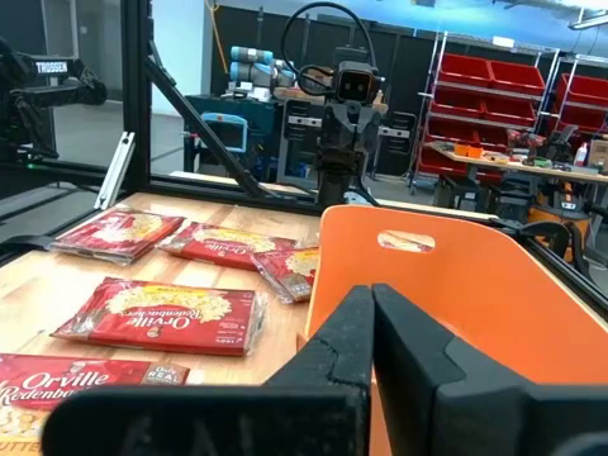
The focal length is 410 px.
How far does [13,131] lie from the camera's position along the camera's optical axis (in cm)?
74.4

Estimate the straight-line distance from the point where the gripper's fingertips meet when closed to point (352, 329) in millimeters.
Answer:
33

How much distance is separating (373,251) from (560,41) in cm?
471.0

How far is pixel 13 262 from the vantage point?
0.47 meters

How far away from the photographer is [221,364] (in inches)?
13.71

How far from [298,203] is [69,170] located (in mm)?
421

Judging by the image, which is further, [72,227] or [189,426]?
[72,227]

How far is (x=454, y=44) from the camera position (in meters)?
3.84

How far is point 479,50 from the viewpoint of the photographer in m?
3.80

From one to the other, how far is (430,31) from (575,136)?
1.71m

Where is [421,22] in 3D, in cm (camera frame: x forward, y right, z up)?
(399.1, 116.2, 203.4)

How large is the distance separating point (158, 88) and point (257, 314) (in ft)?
1.52

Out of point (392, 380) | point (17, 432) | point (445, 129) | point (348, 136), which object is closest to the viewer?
point (392, 380)

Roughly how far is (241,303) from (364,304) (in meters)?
0.34

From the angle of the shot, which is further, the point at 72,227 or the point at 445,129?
the point at 445,129

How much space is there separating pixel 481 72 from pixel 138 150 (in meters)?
3.65

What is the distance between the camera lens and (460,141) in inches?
143.03

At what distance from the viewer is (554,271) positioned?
0.62 metres

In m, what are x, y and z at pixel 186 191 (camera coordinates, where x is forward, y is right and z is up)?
(0.754, -0.209, 0.065)

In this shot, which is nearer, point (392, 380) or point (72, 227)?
point (392, 380)

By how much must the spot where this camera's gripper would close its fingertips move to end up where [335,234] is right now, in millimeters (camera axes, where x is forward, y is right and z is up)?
(291, 14, 12)

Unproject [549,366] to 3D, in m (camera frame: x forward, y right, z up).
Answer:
(0.290, 0.180, -0.102)

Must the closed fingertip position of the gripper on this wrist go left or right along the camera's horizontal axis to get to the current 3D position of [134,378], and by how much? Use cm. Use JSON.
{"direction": "left", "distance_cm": 14.3}

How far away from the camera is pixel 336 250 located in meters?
0.40

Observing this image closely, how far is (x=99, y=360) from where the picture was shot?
12.85 inches

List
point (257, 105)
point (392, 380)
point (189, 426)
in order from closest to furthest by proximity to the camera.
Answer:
point (189, 426)
point (392, 380)
point (257, 105)

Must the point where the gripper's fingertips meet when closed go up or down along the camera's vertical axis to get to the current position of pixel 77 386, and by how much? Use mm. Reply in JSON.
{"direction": "down", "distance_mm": 94}
